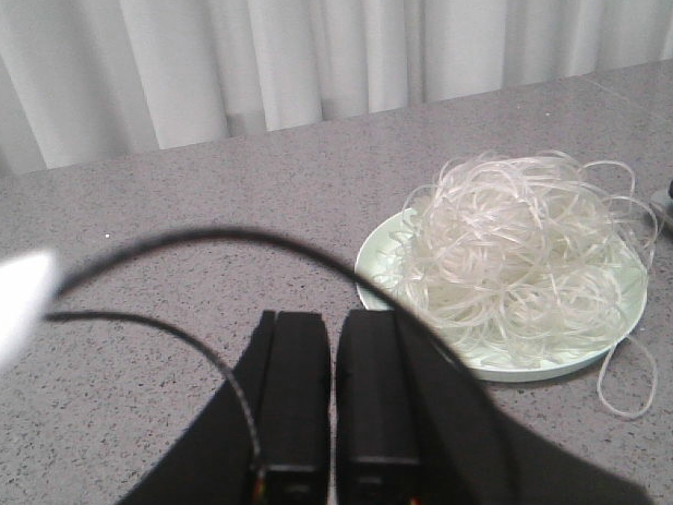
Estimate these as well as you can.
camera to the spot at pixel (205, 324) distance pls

~37.9 cm

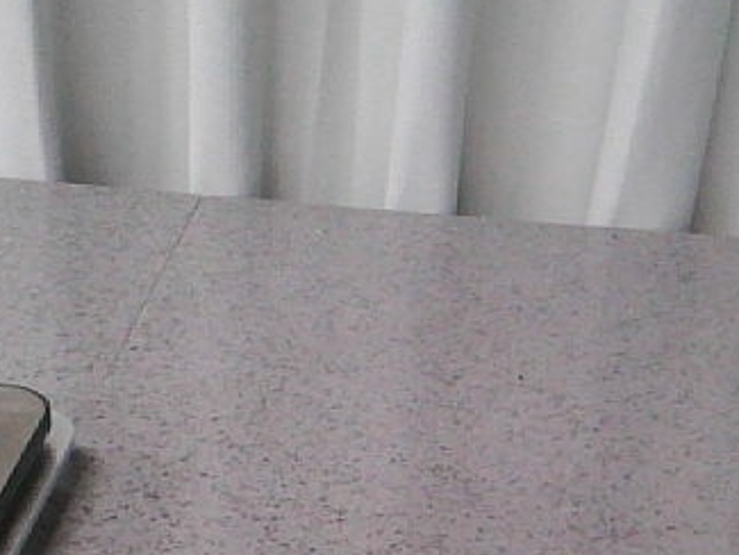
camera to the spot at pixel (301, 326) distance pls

~58.7 cm

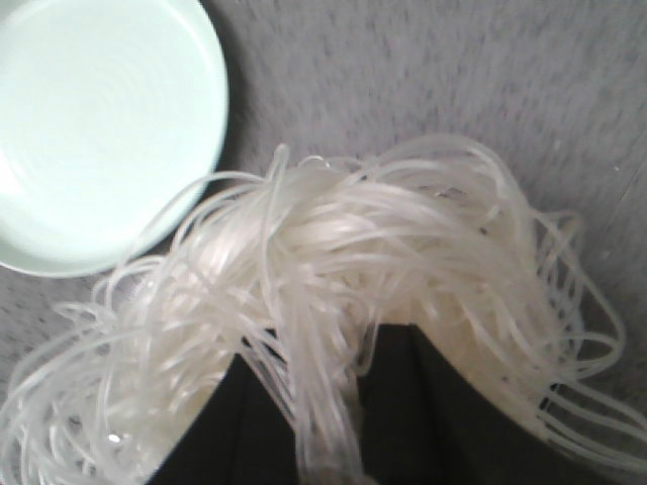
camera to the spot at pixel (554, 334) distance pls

~14.9 cm

